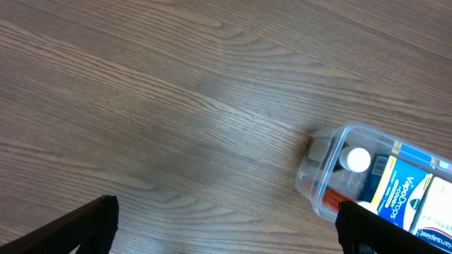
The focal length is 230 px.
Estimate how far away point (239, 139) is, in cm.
37.3
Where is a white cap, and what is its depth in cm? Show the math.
Position in the image: (354, 155)
Endpoints: (354, 147), (354, 171)
Apparent size = 171 - 147 = 24 px
True size: about 3.0 cm
Depth = focal length * true size / apparent size = 230 * 3.0 / 24 = 28.8 cm
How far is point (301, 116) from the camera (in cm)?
38.4
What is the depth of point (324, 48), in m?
0.387
